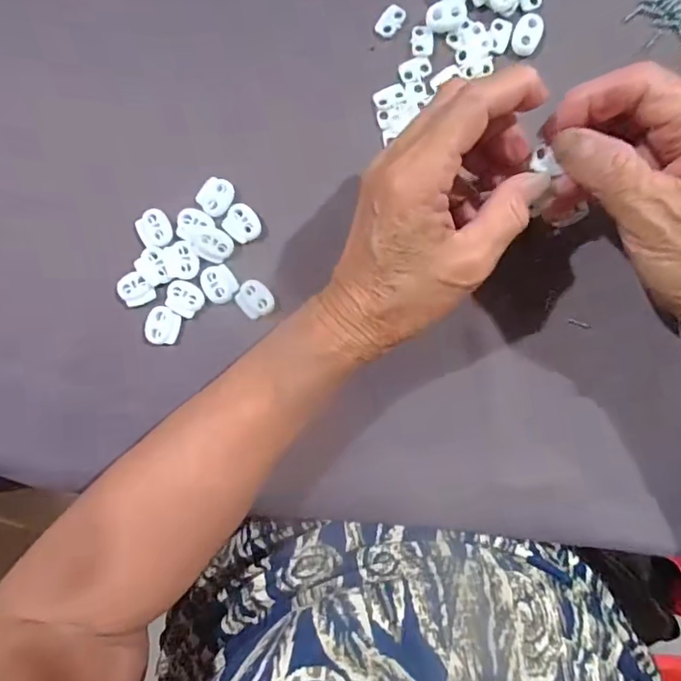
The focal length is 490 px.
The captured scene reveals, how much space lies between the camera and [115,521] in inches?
9.41

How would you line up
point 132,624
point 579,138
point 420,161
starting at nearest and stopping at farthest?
point 420,161, point 579,138, point 132,624

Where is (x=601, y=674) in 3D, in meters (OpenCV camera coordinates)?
(0.121, 0.155, 0.227)

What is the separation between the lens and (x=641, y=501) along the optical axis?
0.278 meters

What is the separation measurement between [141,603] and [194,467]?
73mm

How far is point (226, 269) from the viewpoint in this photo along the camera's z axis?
28.7 cm

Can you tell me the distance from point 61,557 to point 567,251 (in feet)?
1.029

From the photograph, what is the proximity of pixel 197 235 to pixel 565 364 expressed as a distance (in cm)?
22.4

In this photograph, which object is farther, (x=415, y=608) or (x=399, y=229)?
(x=415, y=608)

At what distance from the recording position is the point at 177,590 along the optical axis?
25.5 cm

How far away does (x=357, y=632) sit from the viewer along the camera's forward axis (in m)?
0.224

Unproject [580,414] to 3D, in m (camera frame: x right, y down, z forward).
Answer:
(0.136, 0.042, 0.277)

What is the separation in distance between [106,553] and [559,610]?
0.747ft

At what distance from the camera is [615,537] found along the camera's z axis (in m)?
0.279

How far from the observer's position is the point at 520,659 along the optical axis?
0.221 metres

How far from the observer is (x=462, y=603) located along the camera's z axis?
0.237 metres

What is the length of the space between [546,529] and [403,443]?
0.095 metres

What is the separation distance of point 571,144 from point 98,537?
292mm

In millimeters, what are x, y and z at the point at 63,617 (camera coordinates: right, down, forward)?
(-132, 132, 231)

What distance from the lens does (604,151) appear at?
0.703 ft

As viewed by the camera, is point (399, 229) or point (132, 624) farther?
point (132, 624)

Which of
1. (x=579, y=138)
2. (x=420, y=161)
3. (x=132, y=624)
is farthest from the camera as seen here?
(x=132, y=624)

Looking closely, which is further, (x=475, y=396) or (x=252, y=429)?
(x=475, y=396)
